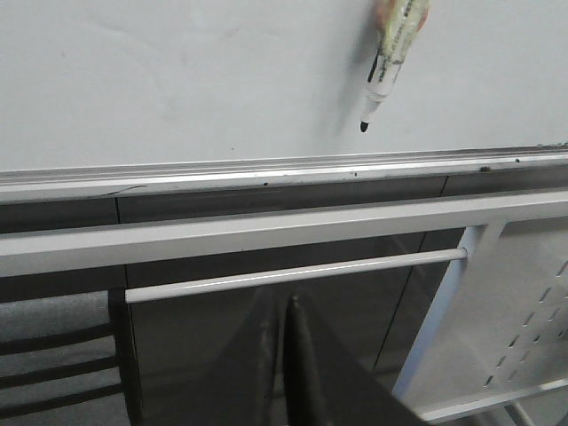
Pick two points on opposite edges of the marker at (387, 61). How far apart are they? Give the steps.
True span ~ 1.5 cm
Opposite edges: (375, 56), (400, 68)
Span in pixels = sqrt((400 - 375)**2 + (68 - 56)**2) = 28 px
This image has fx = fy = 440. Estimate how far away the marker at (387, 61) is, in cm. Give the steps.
Depth = focal length * true span / span in pixels = 440 * 1.5 / 28 = 23.6 cm
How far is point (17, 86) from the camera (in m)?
0.21
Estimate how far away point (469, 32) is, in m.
0.26
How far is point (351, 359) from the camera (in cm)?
8.0
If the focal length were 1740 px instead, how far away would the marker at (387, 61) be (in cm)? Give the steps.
Depth = focal length * true span / span in pixels = 1740 * 1.5 / 28 = 93.2 cm
